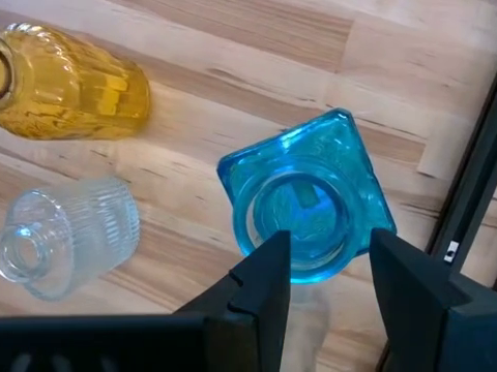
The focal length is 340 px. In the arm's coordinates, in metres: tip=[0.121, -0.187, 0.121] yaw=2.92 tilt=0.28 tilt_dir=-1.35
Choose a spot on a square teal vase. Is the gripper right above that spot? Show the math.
Square teal vase: at (309, 196)
Spot straight below the gripper: (332, 235)
Gap right in the image ≈ -0.008 m
Gap up in the image ≈ 0.014 m
Image right, in the arm's axes = (cos(yaw), sin(yaw)) = (cos(2.92), sin(2.92)) = (-0.976, 0.220)
Image up, in the arm's axes = (-sin(yaw), cos(yaw)) = (-0.220, -0.976)
Move = gap right × image right + gap up × image up = -0.008 × (-0.976, 0.220) + 0.014 × (-0.220, -0.976) = (0.005, -0.015) m
Goal = tip + move = (0.121, -0.187) + (0.005, -0.015) = (0.126, -0.202) m
Distance to move = √(0.005² + (-0.015)²) = 0.016 m
Lined up (within 0.02 m)? 0.016 < 0.02, so yes
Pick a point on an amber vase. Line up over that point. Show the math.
Amber vase: at (60, 88)
Spot straight below the gripper: (332, 235)
Gap right in the image ≈ -0.136 m
Gap up in the image ≈ 0.061 m
Image right, in the arm's axes = (cos(yaw), sin(yaw)) = (cos(2.92), sin(2.92)) = (-0.976, 0.220)
Image up, in the arm's axes = (-sin(yaw), cos(yaw)) = (-0.220, -0.976)
Move = gap right × image right + gap up × image up = -0.136 × (-0.976, 0.220) + 0.061 × (-0.220, -0.976) = (0.119, -0.089) m
Goal = tip + move = (0.121, -0.187) + (0.119, -0.089) = (0.240, -0.276) m
Distance to move = √(0.119² + (-0.089)²) = 0.149 m
Lined up to begin with (within 0.02 m)? 0.149 ≥ 0.02, so no
